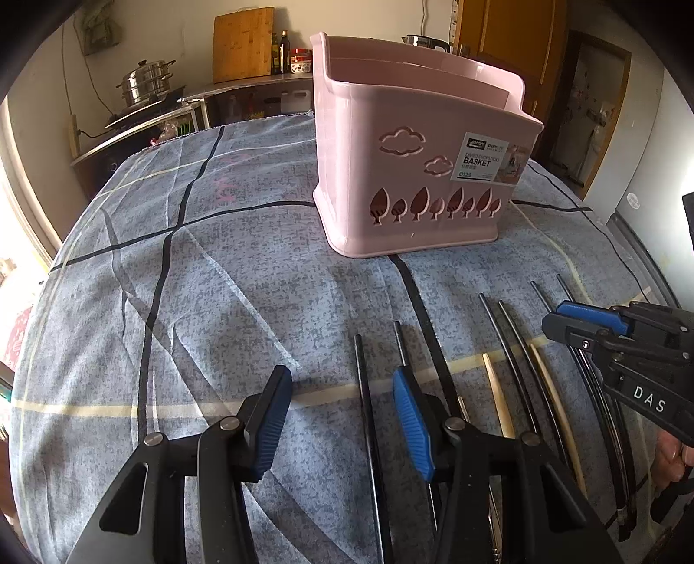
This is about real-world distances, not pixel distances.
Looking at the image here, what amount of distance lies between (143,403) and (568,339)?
9.68 inches

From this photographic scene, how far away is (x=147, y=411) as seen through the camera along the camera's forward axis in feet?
0.339

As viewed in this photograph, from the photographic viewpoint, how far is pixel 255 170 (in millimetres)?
236

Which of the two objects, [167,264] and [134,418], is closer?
[134,418]

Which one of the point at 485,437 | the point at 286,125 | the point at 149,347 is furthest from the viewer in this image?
the point at 286,125

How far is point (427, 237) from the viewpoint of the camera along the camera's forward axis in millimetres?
175

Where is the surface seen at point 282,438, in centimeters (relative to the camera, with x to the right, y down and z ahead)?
(-2.7, 5.9, 10.4)

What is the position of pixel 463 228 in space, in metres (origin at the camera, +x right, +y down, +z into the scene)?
(0.088, -0.056, 0.179)

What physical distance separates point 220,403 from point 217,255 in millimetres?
101

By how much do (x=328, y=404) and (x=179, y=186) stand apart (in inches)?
10.46

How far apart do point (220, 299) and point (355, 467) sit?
116 millimetres

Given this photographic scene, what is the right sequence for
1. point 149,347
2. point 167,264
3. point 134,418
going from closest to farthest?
1. point 134,418
2. point 149,347
3. point 167,264

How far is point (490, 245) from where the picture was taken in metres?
0.185

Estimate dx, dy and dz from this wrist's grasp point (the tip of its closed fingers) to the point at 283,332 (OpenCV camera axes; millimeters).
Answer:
(-31, -20, 5)

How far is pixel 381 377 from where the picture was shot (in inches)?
4.87

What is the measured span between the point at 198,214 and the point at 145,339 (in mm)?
119

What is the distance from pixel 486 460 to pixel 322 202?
19.5 centimetres

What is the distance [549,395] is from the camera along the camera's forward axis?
0.115 m

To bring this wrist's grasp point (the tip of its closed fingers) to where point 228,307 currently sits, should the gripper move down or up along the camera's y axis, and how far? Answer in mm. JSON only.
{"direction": "up", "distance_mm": 33}

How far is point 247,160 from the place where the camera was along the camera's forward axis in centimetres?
25.1

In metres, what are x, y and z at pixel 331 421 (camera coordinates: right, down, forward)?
(-0.006, 0.052, 0.110)

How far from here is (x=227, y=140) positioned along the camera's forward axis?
1.002 feet

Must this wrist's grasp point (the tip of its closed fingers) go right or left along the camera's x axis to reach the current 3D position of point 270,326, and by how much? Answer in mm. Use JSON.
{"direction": "left", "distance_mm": 39}

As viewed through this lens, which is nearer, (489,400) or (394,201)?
(489,400)

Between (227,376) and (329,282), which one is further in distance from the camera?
(329,282)

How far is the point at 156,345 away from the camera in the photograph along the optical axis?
0.125m

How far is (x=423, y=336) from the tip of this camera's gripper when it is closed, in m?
0.046
